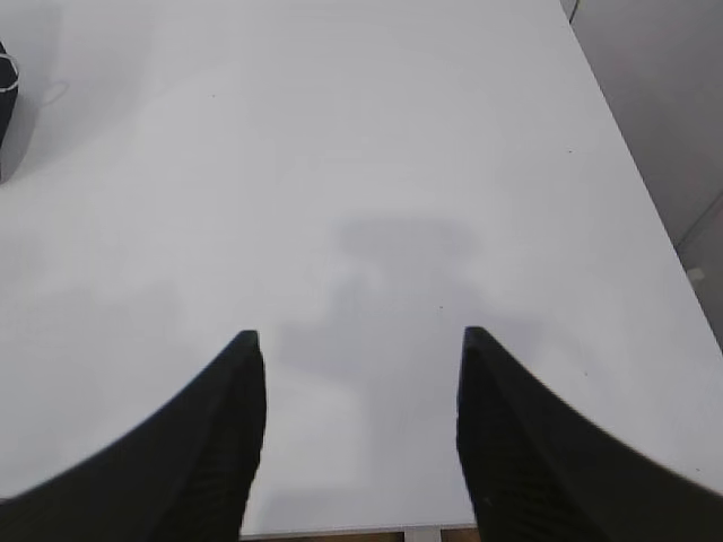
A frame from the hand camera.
**Pick the nearer of the point at (113,332) and the point at (58,52).**
point at (113,332)

**Does the camera see the point at (496,494) from a shorter distance than the point at (517,167)? (Y/N)**
Y

**Under 16 cm from the camera, the point at (77,335)? (Y/N)**
N

**Using depth, how far is the point at (197,386) from the point at (113,332) in cm? Just the number.**
31.3

**Between the point at (105,338) and the point at (197,386), which is nearer the lens?**
point at (197,386)

**how far the point at (77,335) from the point at (517,167)
(Unit: cm) Just the number.**
35.9

**Quick check: how far is the point at (105,338) from the point at (496,494) in cm? Just the number.**
33.7

